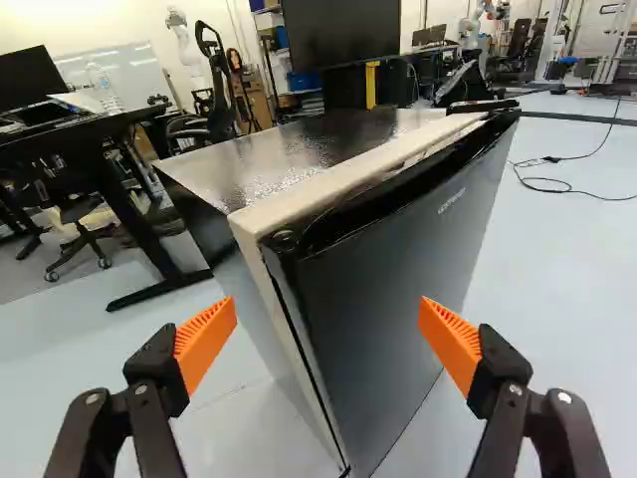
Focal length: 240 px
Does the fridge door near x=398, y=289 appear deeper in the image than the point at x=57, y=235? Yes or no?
No.

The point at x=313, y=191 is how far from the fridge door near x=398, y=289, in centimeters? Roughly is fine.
16 cm.

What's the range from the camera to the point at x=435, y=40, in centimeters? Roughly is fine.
539 cm.

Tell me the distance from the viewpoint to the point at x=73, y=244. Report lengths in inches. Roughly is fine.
72 in.

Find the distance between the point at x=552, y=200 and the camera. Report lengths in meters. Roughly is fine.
1.59 m.

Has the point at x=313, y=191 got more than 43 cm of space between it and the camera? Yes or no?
No.

